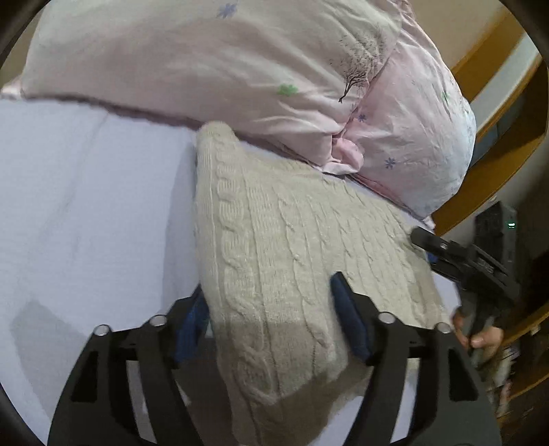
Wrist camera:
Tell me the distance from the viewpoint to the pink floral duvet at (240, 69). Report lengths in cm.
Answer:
It's roughly 16.6 centimeters from the lens.
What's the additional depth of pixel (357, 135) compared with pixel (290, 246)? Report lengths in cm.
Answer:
About 19.5 centimeters.
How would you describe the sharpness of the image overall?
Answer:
Somewhat soft and slightly blurry
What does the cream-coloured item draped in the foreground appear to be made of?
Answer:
Soft fabric
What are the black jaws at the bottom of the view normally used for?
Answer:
They are normally used for grasping and holding objects.
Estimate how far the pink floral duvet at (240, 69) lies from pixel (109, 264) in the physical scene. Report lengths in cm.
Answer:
About 20.1 centimeters.
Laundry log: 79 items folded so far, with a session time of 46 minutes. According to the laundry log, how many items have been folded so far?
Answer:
The log states that 79 items have been folded so far.
